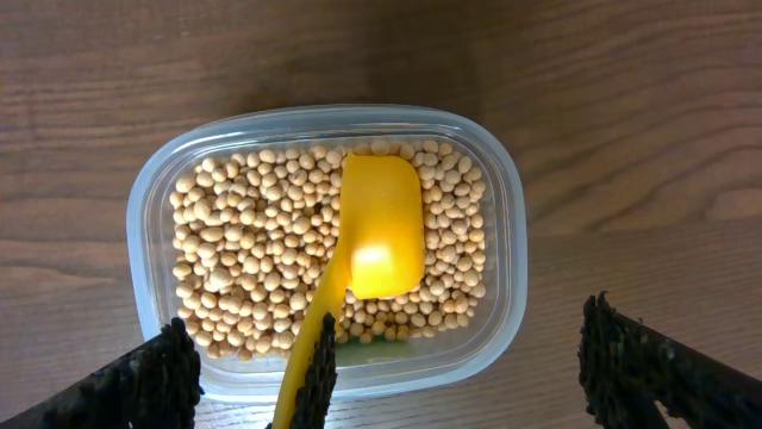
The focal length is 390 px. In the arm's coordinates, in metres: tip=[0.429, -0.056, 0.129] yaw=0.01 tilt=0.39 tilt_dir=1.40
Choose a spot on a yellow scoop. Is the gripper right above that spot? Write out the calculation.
Yellow scoop: at (376, 260)
Spot straight below the gripper: (366, 291)
Gap right in the picture ~ 0.003 m
Gap up in the picture ~ 0.013 m
Picture right, in the arm's axes = (cos(yaw), sin(yaw)) = (cos(0.01), sin(0.01)) = (1.000, 0.010)
Picture up, in the arm's axes = (-sin(yaw), cos(yaw)) = (-0.010, 1.000)
Move = gap right * picture right + gap up * picture up = 0.003 * (1.000, 0.010) + 0.013 * (-0.010, 1.000) = (0.003, 0.013) m
Target = tip + move = (0.429, -0.056) + (0.003, 0.013) = (0.432, -0.043) m
Distance to move = sqrt(0.003**2 + 0.013**2) = 0.013 m
Lined up (within 0.02 m)? 0.013 < 0.02, so yes
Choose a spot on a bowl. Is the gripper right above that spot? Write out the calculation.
Bowl: at (385, 367)
Spot straight below the gripper: (366, 291)
Gap right in the picture ~ 0.008 m
Gap up in the picture ~ -0.036 m
Picture right, in the arm's axes = (cos(yaw), sin(yaw)) = (cos(0.01), sin(0.01)) = (1.000, 0.010)
Picture up, in the arm's axes = (-sin(yaw), cos(yaw)) = (-0.010, 1.000)
Move = gap right * picture right + gap up * picture up = 0.008 * (1.000, 0.010) + (-0.036) * (-0.010, 1.000) = (0.008, -0.036) m
Target = tip + move = (0.429, -0.056) + (0.008, -0.036) = (0.437, -0.092) m
Distance to move = sqrt(0.008**2 + (-0.036)**2) = 0.037 m
Lined up (within 0.02 m)? 0.037 >= 0.02, so no
